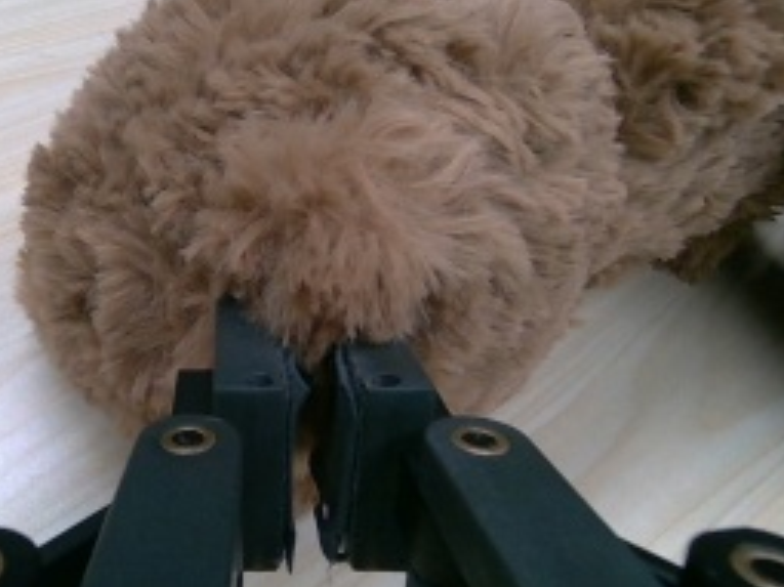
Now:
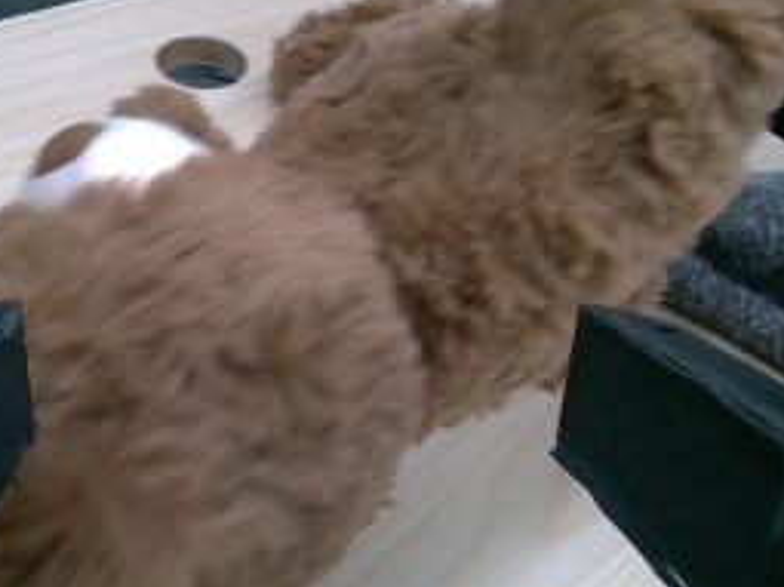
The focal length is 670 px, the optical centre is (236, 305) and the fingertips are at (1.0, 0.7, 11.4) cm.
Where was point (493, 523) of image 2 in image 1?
[647, 411]
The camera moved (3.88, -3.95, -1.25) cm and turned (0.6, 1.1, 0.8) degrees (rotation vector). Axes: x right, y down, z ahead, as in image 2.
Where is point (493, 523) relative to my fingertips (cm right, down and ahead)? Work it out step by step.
In image 1: (647, 411)
Lens distortion: small
With the camera's turn undone = (647, 411) rotated by (-0.6, -1.1, -0.8) degrees = (632, 411)
Disparity in x = 632 - 493 = 139 px
Pixels from centre = 632 - 236 = 396 px
Depth = (focal length × move right - pixels from centre × move ahead) / disparity = (670 × 3.88 - 396 × (-1.25)) / 139 = (2599.6 - (-495)) / 139 = 3094.6 / 139 = 22.3 cm
Right of the camera = (x - centre x) × depth / focal length = (493 - 236) × 22.3 / 670 = 8.6 cm
Down from the camera = (y - centre y) × depth / focal length = (523 - 305) × 22.3 / 670 = 7.3 cm
From the fingertips = (right, down, depth) - fingertips = (8.6, 7.3, 22.3) - (1.0, 0.7, 11.4) = (7.6, 6.6, 10.9) cm
Would the fingertips close on that exact spot? no
